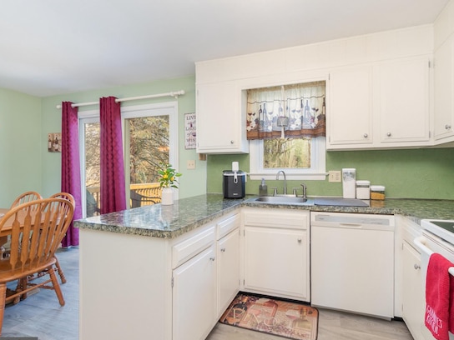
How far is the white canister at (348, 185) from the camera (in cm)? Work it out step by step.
Edges: (348, 168), (348, 198)
Actual span ≈ 29.4 cm
Apparent span = 198 - 168 = 30 px
Focal length ≈ 240 px
Distance from the camera = focal length · actual span / apparent span = 240 · 29.4 / 30 = 235.2 cm
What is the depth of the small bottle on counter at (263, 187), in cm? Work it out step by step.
Edges: (263, 178), (263, 196)
Actual span ≈ 19.8 cm
Apparent span = 196 - 178 = 18 px
Distance from the camera = focal length · actual span / apparent span = 240 · 19.8 / 18 = 264.0 cm
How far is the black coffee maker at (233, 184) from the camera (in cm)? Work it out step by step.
Edges: (231, 170), (231, 199)
Actual span ≈ 28.7 cm
Apparent span = 199 - 170 = 29 px
Distance from the camera = focal length · actual span / apparent span = 240 · 28.7 / 29 = 237.5 cm
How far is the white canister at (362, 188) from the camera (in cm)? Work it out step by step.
Edges: (363, 180), (363, 199)
Actual span ≈ 18.4 cm
Apparent span = 199 - 180 = 19 px
Distance from the camera = focal length · actual span / apparent span = 240 · 18.4 / 19 = 232.4 cm
